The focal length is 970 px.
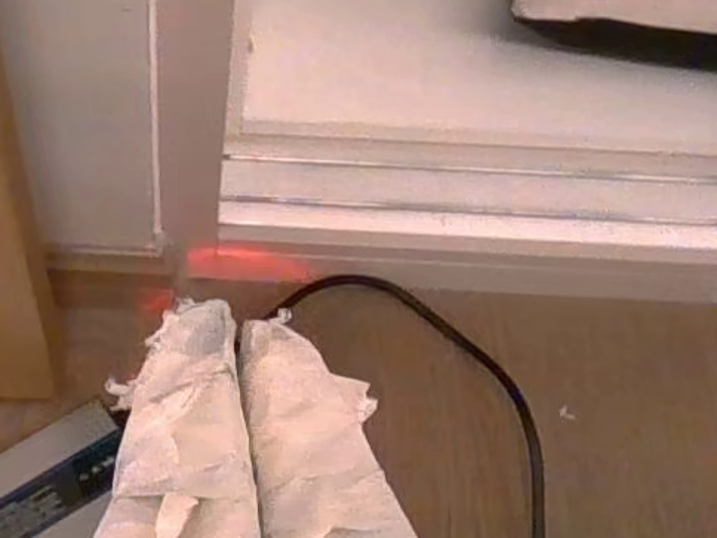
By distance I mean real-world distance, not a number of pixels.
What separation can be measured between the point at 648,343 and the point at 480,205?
190 mm

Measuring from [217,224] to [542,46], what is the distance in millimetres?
346

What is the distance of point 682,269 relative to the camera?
886mm

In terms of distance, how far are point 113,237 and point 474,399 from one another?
0.326 metres

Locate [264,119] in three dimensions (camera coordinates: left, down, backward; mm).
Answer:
(85, -127, -847)

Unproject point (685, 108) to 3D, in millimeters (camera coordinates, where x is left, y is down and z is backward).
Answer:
(-266, -132, -929)

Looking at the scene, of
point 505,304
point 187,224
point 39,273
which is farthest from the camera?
point 505,304

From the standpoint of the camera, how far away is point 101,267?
0.790 m

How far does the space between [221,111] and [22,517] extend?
0.320 m

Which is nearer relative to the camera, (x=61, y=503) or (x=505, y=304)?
(x=61, y=503)

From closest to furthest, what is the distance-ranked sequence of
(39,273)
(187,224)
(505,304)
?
(39,273)
(187,224)
(505,304)

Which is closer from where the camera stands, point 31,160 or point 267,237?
point 31,160

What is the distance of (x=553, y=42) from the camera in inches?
37.10

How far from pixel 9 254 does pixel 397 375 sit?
1.220ft

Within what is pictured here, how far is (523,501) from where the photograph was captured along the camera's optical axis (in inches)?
31.10

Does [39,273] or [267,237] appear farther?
[267,237]

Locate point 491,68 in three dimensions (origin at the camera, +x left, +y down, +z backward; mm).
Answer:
(-106, -172, -915)

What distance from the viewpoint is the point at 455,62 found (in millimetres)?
913

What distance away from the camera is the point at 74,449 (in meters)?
0.687

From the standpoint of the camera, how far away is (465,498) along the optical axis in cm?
78.1

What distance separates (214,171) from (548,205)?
293mm

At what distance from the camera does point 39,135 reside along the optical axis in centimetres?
65.2

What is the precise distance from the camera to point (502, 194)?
2.817 ft
